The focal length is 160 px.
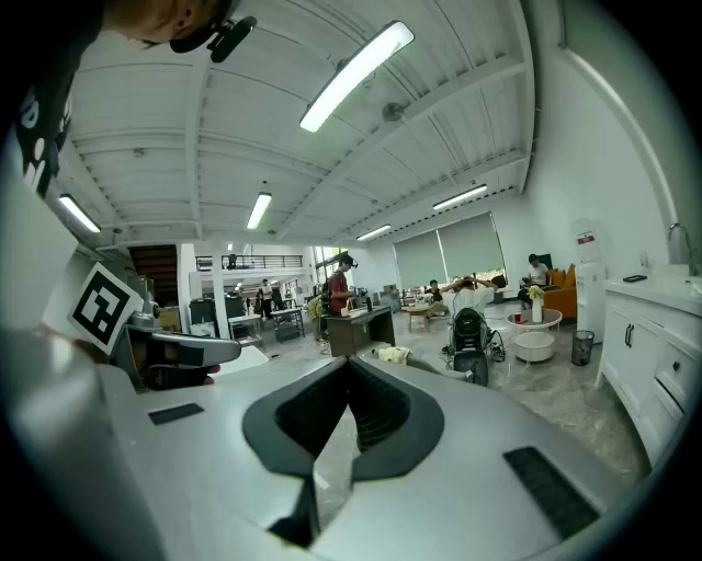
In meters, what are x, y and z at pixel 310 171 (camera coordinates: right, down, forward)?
(-0.577, -1.533, 2.129)

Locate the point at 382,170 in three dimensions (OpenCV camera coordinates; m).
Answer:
(0.510, -1.743, 2.404)

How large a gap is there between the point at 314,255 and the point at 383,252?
2066 mm

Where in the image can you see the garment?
(393, 354)

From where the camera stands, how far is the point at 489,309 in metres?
3.21

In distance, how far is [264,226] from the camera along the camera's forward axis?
140.02 inches

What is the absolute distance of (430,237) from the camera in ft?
14.02

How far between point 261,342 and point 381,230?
13.017ft

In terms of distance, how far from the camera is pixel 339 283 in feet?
7.27

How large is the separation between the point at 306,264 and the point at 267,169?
302.5 centimetres

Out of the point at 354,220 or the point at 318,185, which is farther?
the point at 354,220

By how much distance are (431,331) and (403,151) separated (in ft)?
10.02

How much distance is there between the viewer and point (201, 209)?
229.6cm

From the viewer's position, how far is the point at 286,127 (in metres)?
1.38

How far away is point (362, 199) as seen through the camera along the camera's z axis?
3.27m

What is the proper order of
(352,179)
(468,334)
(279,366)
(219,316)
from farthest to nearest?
(219,316) > (352,179) > (279,366) > (468,334)

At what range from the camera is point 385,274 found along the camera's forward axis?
4.86 m
